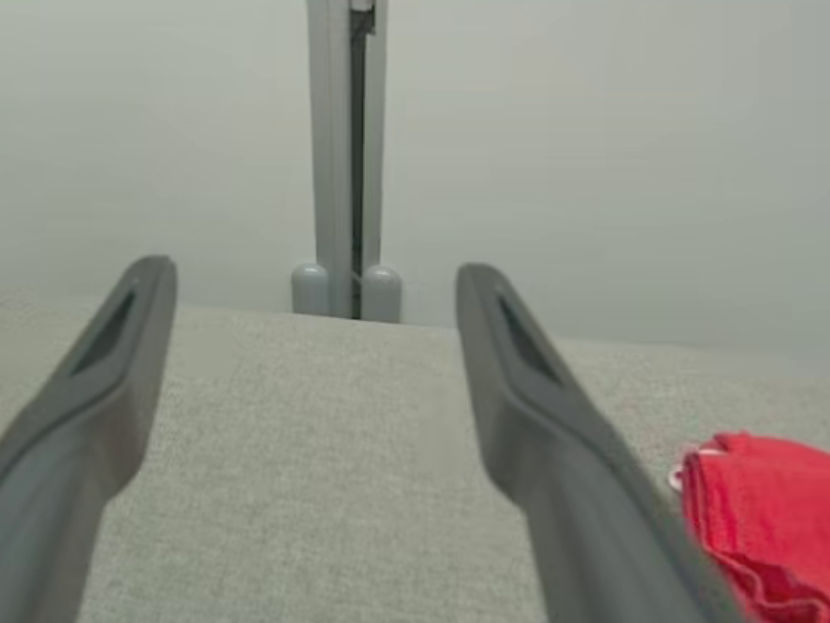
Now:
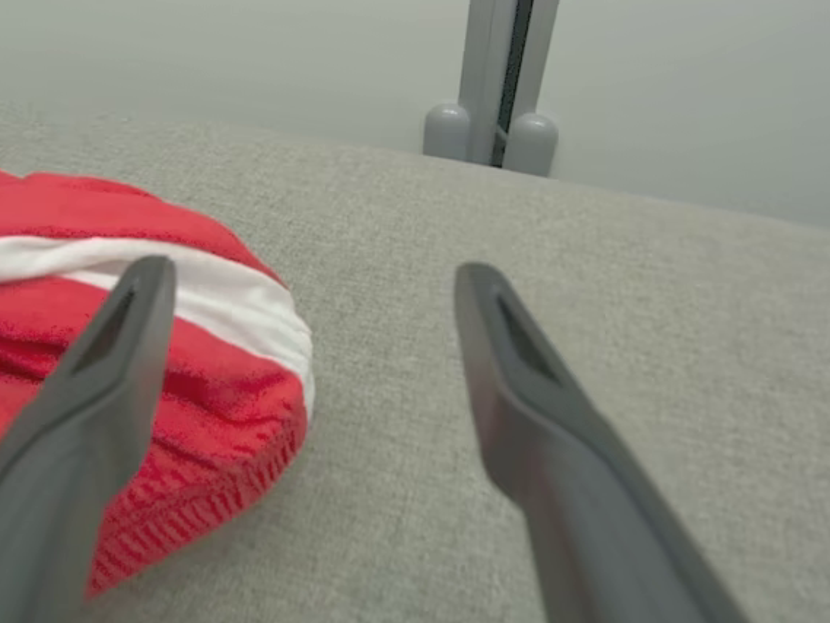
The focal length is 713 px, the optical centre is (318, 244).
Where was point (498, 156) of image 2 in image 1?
[356, 304]
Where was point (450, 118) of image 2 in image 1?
[311, 276]
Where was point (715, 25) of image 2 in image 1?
[503, 186]
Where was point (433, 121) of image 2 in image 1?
[298, 279]
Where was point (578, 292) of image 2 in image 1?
[366, 406]
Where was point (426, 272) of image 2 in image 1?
[255, 402]
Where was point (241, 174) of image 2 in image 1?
hidden
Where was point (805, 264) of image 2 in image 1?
hidden
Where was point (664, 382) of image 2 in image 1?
[419, 463]
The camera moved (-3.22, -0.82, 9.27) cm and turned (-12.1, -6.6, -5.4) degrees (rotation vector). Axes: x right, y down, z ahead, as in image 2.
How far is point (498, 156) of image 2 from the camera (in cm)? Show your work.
Same point in image 1: (356, 304)
Lens distortion: small
Without the rotation = (356, 304) rotated by (12.1, 6.6, 5.4) degrees = (441, 160)
Disparity in x = 441 − 498 = -57 px
Pixels from centre = 441 − 318 = 123 px
Depth = (focal length × move right − pixels from centre × move ahead) ÷ disparity = (713 × (-3.22) − 123 × 9.27) ÷ (-57) = (-2295.86 − 1140.21) ÷ (-57) = -3436.07 ÷ (-57) = 60.3 cm
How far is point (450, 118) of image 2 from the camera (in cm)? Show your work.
Same point in image 1: (311, 276)
Lens distortion: small
Without the rotation = (311, 276) rotated by (12.1, 6.6, 5.4) degrees = (398, 127)
Disparity in x = 398 − 450 = -52 px
Pixels from centre = 398 − 318 = 80 px
Depth = (focal length × move right − pixels from centre × move ahead) ÷ disparity = (713 × (-3.22) − 80 × 9.27) ÷ (-52) = (-2295.86 − 741.6) ÷ (-52) = -3037.46 ÷ (-52) = 58.4 cm
